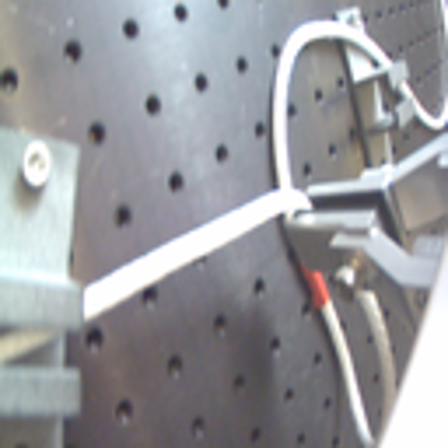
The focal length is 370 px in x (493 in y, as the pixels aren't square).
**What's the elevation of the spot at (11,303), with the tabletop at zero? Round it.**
Approx. 1 in

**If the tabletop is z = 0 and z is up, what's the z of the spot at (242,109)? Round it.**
Approx. 0 in

